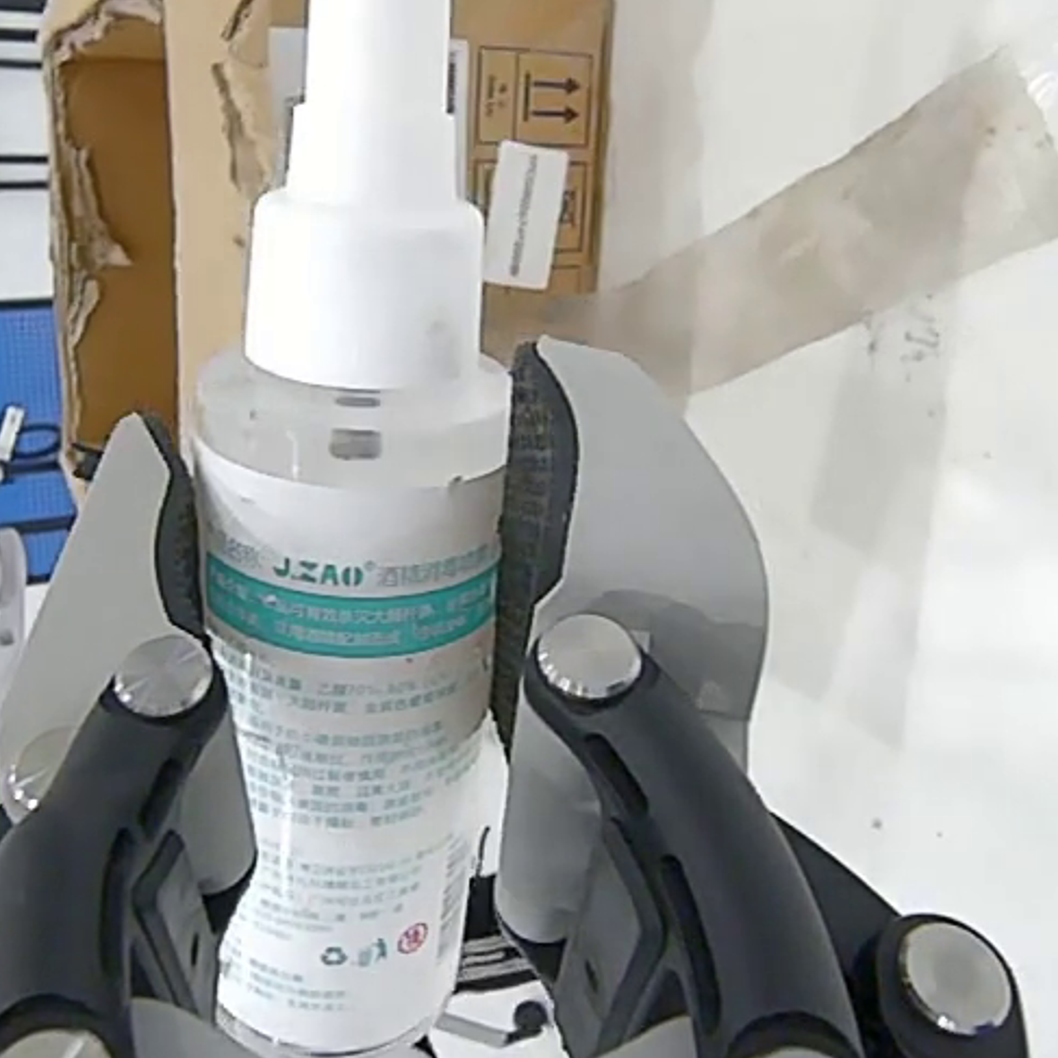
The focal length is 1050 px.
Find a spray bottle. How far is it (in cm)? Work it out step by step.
Pixel: (350, 455)
Endpoints: (203, 509), (498, 509)
Apparent size = 498 - 203 = 295 px
Real size ≈ 3.2 cm
Depth = focal length * real size / apparent size = 1050 * 3.2 / 295 = 11.4 cm
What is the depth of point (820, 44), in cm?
29.2
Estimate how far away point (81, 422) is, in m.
0.612
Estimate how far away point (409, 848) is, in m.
0.121
